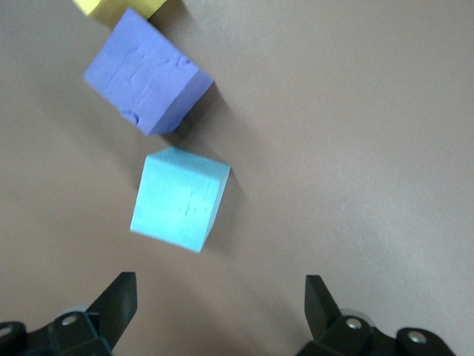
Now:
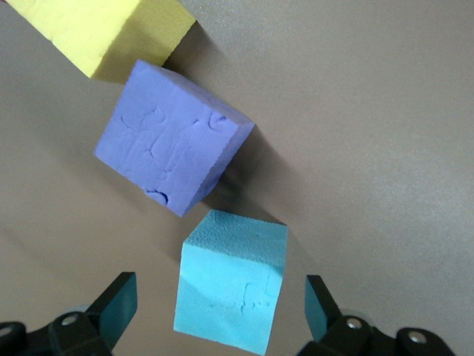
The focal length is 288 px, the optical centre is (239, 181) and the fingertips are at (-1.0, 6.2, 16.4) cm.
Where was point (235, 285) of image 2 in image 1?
[183, 192]
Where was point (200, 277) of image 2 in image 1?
[156, 185]
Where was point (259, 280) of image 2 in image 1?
[201, 189]
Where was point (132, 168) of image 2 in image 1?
[113, 92]
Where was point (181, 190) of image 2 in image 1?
[149, 114]
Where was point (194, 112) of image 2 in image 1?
[167, 54]
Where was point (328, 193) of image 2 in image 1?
[265, 144]
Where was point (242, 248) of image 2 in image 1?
[192, 167]
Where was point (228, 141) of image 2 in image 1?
[189, 80]
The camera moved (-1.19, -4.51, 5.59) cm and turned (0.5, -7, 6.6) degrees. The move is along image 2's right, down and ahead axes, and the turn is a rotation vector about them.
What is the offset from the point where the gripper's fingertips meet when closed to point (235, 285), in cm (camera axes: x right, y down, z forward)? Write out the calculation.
In image 1: (183, 192)
Lens distortion: small
Without the rotation = (183, 192) rotated by (-0.5, 7, -6.6) degrees = (220, 199)
Parallax in y = 199 - 285 = -86 px
Pixels from centre = 199 - 181 = 18 px
Depth = (focal length * move down - pixels from centre * move ahead) / parallax = (288 * (-4.51) - 18 * 5.59) / (-86) = (-1298.88 - 100.62) / (-86) = -1399.5 / (-86) = 16.3 cm
Right of the camera = (x - centre x) * depth / focal length = (235 - 239) * 16.3 / 288 = -0.2 cm
Down from the camera = (y - centre y) * depth / focal length = (285 - 181) * 16.3 / 288 = 5.9 cm
Offset = (right, down, depth) - fingertips = (-0.2, 5.9, 16.3) - (-1.0, 6.2, 16.4) = (0.8, -0.3, -0.1) cm
Would the fingertips close on that exact spot? yes
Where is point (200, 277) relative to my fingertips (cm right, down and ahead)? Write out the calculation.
In image 1: (156, 185)
Lens distortion: small
Without the rotation = (156, 185) rotated by (-0.5, 7, -6.6) degrees = (194, 195)
Parallax in y = 195 - 277 = -82 px
Pixels from centre = 195 - 181 = 14 px
Depth = (focal length * move down - pixels from centre * move ahead) / parallax = (288 * (-4.51) - 14 * 5.59) / (-82) = (-1298.88 - 78.26) / (-82) = -1377.14 / (-82) = 16.8 cm
Right of the camera = (x - centre x) * depth / focal length = (200 - 239) * 16.8 / 288 = -2.3 cm
Down from the camera = (y - centre y) * depth / focal length = (277 - 181) * 16.8 / 288 = 5.6 cm
Offset = (right, down, depth) - fingertips = (-2.3, 5.6, 16.8) - (-1.0, 6.2, 16.4) = (-1.3, -0.6, 0.4) cm
Would the fingertips close on that exact spot? yes
